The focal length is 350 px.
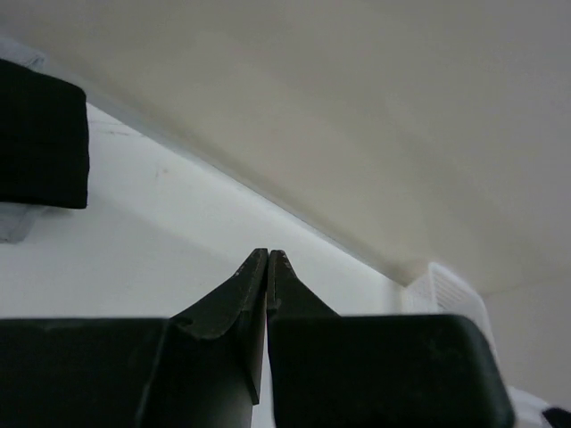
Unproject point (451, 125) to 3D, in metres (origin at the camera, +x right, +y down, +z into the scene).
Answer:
(0.265, -0.144, 0.530)

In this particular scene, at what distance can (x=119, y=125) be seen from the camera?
0.571 m

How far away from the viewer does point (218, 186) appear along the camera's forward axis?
2.122 ft

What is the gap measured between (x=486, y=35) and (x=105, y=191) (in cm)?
54.9

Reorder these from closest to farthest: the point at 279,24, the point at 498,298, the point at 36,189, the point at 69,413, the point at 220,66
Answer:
the point at 69,413 < the point at 36,189 < the point at 279,24 < the point at 220,66 < the point at 498,298

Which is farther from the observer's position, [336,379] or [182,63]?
[182,63]

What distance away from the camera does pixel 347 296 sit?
74.3cm

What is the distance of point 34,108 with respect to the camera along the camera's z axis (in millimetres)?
402

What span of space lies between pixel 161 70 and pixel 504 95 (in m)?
0.504

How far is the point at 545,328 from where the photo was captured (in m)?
0.778

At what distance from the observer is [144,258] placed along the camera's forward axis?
50.2 centimetres

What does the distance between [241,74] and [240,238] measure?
0.274 metres

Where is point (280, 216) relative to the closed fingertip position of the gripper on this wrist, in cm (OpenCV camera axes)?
(0.8, -2.2, 56.8)

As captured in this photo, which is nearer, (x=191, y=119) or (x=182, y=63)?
(x=182, y=63)

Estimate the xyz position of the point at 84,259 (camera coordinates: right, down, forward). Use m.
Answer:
(-0.254, 0.052, 0.451)

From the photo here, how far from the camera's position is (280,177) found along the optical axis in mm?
685

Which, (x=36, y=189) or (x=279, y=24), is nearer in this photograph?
(x=36, y=189)

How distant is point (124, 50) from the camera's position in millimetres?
519

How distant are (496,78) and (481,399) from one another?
0.554 meters

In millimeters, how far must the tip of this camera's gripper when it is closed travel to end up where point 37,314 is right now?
379

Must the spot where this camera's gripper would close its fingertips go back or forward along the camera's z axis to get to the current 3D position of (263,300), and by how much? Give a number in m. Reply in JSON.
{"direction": "back", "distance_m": 0.056}

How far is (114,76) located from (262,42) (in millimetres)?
257

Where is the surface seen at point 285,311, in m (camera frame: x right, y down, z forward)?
(0.002, 0.021, 0.081)

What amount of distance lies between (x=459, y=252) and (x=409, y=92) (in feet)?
1.466

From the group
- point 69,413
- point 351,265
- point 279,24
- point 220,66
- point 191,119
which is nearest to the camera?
point 69,413

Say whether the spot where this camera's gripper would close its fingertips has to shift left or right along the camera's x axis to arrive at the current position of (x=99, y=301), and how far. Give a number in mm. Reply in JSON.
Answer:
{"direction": "left", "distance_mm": 224}

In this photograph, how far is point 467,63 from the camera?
453 millimetres
